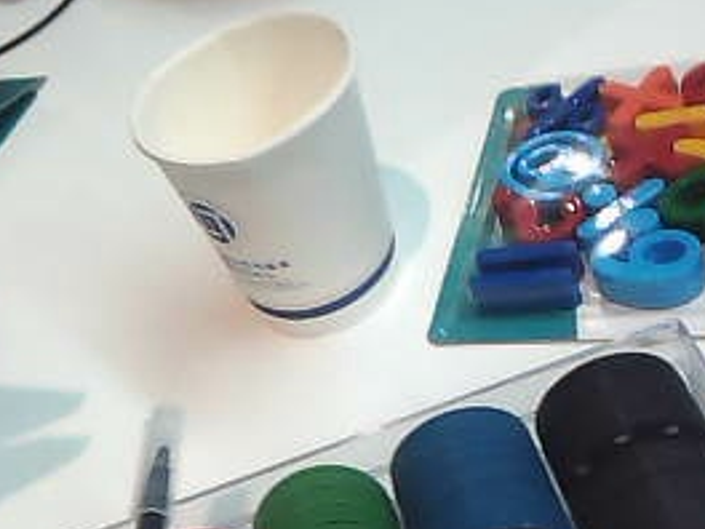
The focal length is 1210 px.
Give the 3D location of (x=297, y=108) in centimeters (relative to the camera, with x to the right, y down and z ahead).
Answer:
(-1.8, -5.2, 41.2)

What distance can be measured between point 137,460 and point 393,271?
0.11 m

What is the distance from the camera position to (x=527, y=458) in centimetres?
29.9

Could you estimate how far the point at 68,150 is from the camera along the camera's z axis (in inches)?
21.65

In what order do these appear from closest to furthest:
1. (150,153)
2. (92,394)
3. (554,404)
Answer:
(554,404) < (150,153) < (92,394)

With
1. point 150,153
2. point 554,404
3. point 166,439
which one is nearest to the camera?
point 554,404

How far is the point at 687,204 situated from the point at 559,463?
0.13 meters

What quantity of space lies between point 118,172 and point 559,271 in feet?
0.73

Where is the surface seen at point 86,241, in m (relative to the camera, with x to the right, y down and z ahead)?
(-0.108, -0.010, 0.493)

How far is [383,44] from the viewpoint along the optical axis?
0.53 meters

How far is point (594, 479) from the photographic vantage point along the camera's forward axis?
0.935ft

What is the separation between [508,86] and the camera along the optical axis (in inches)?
18.80

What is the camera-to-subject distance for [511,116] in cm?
46.2

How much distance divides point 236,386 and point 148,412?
0.03 m

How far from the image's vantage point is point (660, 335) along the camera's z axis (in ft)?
1.02

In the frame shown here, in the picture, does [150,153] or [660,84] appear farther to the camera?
[660,84]

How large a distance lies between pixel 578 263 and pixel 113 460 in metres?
0.16

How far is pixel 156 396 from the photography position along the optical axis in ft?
1.35

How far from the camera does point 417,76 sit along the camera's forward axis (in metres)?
0.50

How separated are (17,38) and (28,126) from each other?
3.75 inches

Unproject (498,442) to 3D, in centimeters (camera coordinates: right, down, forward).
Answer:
(3.6, 4.4, 30.1)

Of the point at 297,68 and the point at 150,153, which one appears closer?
the point at 150,153

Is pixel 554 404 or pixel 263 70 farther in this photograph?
pixel 263 70
